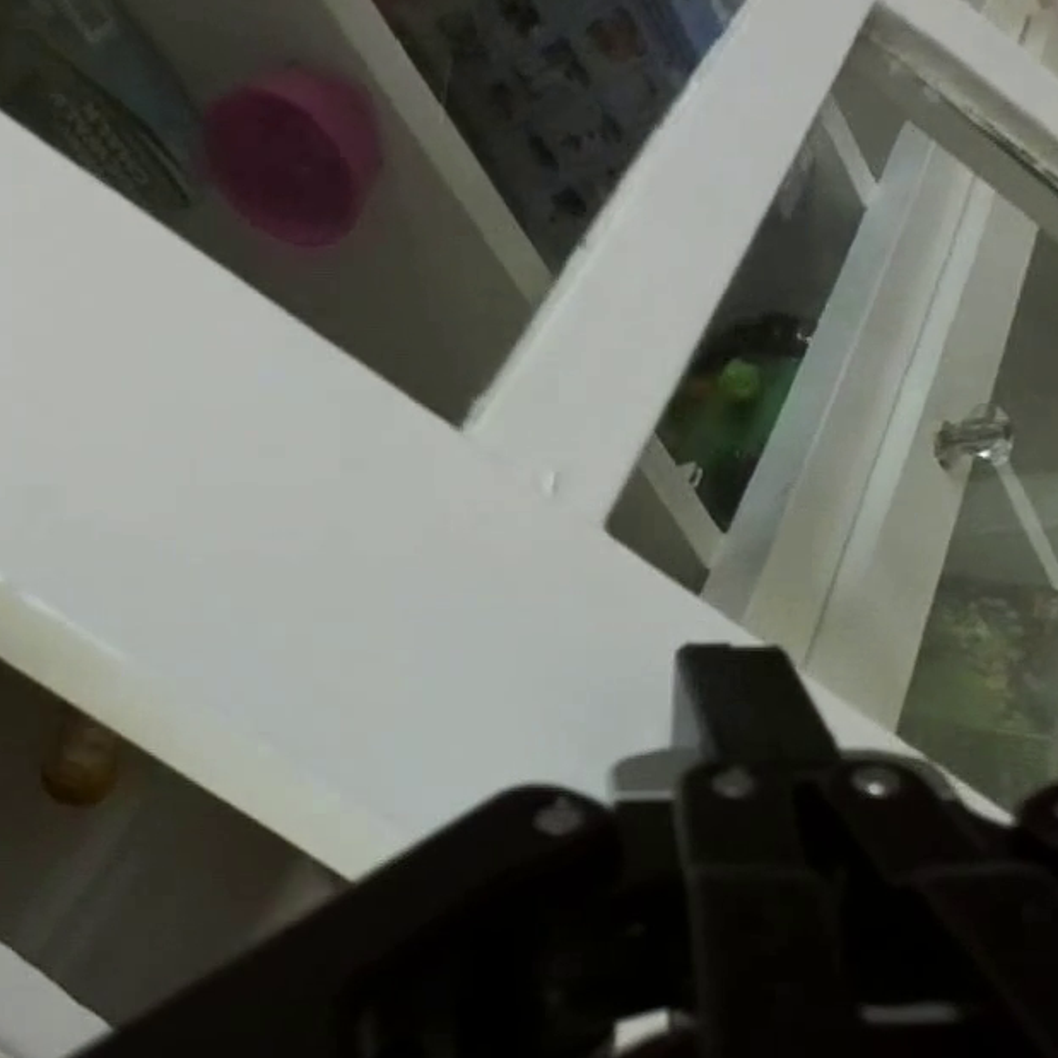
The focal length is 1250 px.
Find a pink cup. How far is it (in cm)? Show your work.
Position in the image: (294, 149)
Endpoints: (272, 74), (321, 245)
Size in pixels = √((321 - 272)² + (245 - 74)²) = 178 px
Actual size ≈ 6.8 cm
Distance from the camera = focal length × actual size / size in pixels = 1250 × 6.8 / 178 = 47.8 cm
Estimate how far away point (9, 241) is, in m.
0.176
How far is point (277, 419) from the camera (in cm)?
18.0
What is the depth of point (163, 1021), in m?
0.093
